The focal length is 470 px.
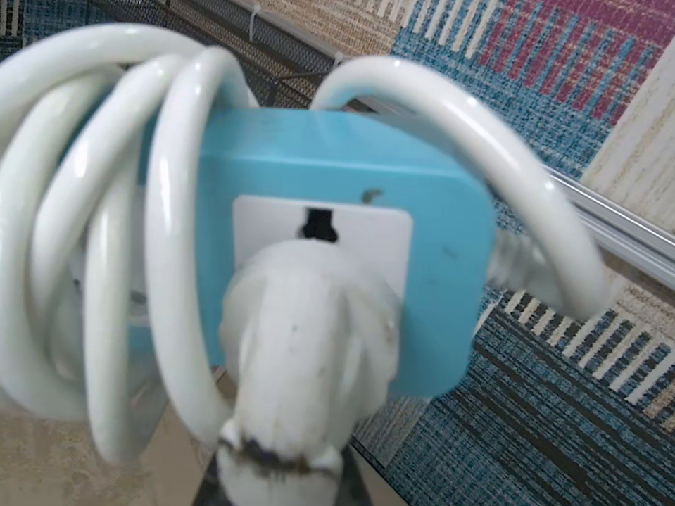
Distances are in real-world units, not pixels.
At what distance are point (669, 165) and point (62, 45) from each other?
453mm

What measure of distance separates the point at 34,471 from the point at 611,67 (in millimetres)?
613

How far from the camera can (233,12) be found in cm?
56.2

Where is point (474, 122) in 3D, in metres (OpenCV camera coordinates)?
(0.025, -0.023, 0.093)

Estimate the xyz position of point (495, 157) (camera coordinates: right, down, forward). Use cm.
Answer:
(2.9, -1.7, 9.3)

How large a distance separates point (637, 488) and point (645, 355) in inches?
4.69

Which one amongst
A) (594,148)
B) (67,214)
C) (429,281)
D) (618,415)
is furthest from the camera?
(618,415)

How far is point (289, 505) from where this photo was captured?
2.79 inches

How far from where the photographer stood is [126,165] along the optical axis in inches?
3.30

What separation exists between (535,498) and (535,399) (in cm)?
10.1

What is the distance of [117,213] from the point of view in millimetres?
83

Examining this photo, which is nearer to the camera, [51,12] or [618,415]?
[618,415]

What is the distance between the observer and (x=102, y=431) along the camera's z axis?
9.0cm

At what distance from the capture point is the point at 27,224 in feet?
0.261

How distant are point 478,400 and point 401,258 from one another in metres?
0.497

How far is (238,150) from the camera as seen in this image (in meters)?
0.089

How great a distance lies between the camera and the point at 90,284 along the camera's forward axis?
0.275 ft

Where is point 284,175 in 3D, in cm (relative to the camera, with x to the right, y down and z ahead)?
(-1.1, -1.4, 8.9)

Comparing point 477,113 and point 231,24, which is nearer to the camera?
point 477,113

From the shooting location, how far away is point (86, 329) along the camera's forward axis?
0.085 metres

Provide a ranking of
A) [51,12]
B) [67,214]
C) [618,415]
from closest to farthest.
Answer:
[67,214] < [618,415] < [51,12]

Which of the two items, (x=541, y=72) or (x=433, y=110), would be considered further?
(x=541, y=72)
